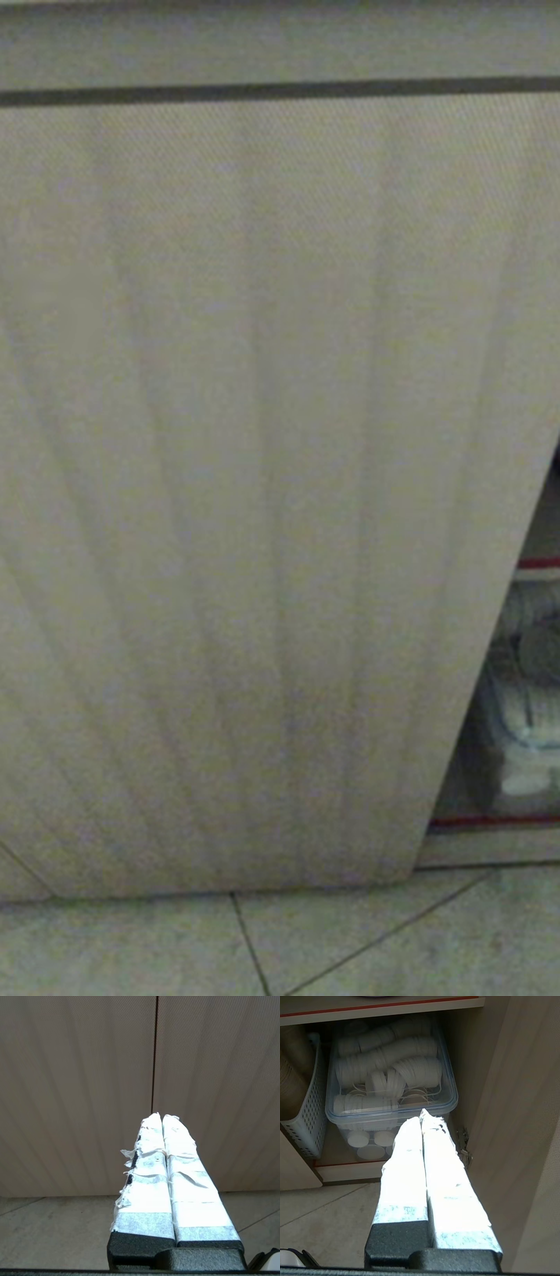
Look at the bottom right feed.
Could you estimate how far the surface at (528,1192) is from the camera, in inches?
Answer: 14.6 inches
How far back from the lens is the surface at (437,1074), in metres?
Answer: 0.653 metres
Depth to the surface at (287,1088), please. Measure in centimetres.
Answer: 56.5 centimetres
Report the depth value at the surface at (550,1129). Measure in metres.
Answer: 0.295 metres
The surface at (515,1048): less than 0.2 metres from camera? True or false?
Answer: false
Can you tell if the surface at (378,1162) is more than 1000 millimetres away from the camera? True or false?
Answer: false
